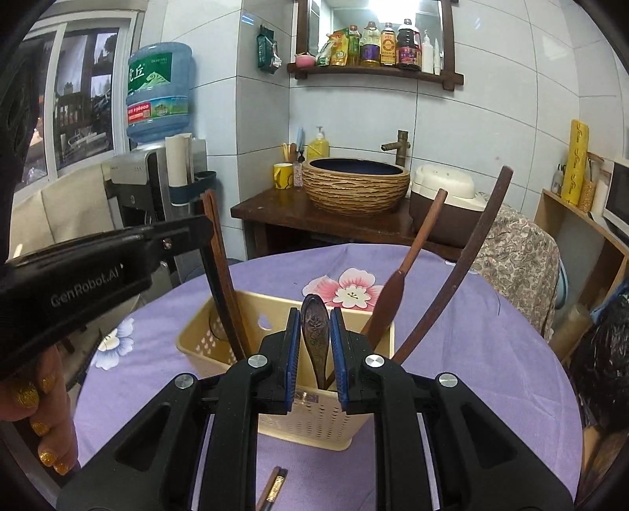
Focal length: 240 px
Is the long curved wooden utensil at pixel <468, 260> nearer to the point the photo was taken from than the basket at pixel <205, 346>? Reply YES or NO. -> YES
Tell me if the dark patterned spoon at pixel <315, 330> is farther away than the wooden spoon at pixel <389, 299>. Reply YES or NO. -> NO
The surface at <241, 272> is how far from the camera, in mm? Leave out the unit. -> 464
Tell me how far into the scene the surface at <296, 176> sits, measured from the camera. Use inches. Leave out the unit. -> 40
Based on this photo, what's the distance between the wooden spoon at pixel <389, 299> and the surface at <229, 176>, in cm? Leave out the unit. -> 84
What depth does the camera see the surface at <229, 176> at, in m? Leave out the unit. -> 0.83
